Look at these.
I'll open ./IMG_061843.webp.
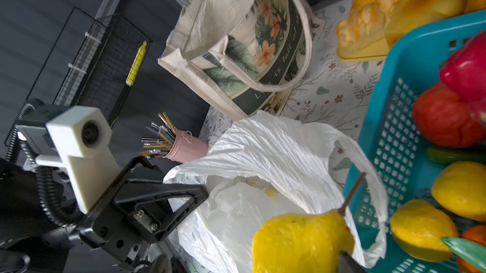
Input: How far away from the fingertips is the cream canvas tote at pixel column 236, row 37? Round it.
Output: 11 inches
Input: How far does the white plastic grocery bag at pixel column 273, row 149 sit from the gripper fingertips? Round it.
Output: 5 inches
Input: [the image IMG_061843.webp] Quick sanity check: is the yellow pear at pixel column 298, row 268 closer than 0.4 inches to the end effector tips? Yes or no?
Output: no
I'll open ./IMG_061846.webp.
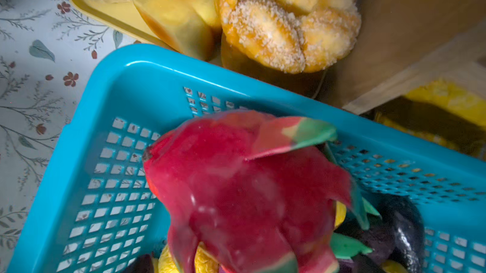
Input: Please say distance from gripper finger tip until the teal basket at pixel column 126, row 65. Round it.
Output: 5 inches
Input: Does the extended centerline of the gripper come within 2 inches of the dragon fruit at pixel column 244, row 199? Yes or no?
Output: yes
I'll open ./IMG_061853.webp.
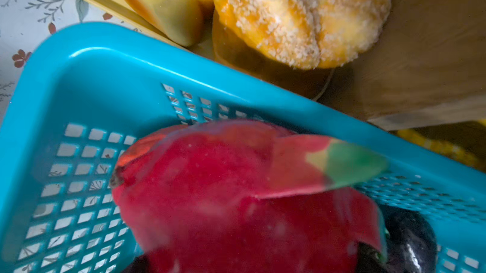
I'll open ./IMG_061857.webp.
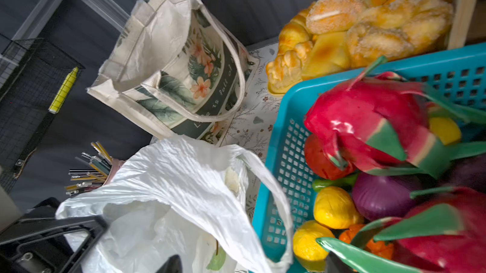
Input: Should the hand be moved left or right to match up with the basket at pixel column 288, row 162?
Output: right
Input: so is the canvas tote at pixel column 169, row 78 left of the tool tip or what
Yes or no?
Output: yes
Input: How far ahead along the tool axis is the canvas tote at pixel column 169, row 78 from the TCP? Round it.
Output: 11 inches
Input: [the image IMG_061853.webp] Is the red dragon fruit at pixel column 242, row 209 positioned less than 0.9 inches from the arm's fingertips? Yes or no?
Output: no
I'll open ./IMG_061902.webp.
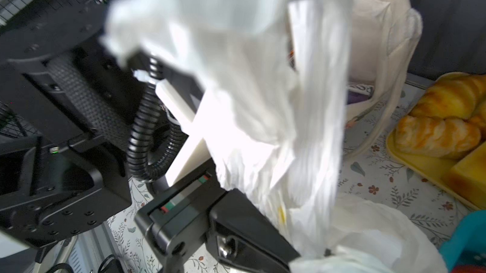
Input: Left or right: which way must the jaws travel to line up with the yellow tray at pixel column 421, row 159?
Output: right
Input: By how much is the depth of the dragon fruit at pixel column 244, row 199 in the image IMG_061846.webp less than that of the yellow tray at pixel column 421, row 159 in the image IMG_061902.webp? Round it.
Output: 11 inches
